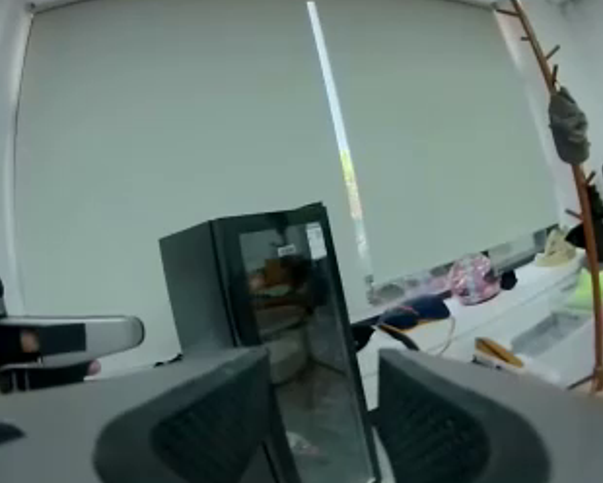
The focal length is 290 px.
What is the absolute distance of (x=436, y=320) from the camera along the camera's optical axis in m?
1.403

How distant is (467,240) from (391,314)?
70.5cm

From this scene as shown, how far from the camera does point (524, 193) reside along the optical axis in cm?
177.1

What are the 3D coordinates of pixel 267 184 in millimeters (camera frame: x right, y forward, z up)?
(-169, 1414, 279)

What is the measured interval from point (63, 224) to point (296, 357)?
4.175ft

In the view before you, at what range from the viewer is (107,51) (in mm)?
1227

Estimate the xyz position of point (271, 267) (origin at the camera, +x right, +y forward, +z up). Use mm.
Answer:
(-74, 722, -65)

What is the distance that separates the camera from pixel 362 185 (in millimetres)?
1511

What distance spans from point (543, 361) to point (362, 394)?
773 mm

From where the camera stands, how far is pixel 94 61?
3.981 ft

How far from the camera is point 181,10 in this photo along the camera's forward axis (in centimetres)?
129.9

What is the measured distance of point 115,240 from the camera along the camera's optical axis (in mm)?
1271

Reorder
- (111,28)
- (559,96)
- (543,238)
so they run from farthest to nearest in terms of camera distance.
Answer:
(543,238)
(111,28)
(559,96)

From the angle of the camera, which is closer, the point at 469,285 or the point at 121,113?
the point at 121,113

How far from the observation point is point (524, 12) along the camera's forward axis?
2.453ft

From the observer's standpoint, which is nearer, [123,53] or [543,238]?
[123,53]

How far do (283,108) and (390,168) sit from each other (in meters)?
0.672

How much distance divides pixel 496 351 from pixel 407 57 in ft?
5.750

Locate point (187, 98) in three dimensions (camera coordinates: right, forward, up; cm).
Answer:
(-58.7, 132.6, 70.6)

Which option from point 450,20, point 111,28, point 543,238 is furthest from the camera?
point 543,238

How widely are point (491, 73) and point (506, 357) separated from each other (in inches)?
77.68

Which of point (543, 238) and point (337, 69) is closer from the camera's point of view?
point (337, 69)

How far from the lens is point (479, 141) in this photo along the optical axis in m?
1.684
